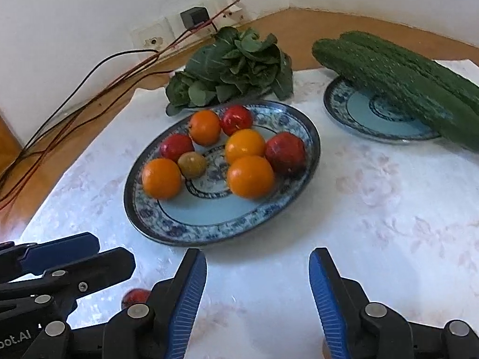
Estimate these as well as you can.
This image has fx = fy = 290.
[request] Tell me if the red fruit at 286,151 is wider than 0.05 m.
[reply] no
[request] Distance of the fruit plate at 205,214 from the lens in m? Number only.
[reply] 0.220
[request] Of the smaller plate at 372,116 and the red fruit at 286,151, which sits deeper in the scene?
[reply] smaller plate
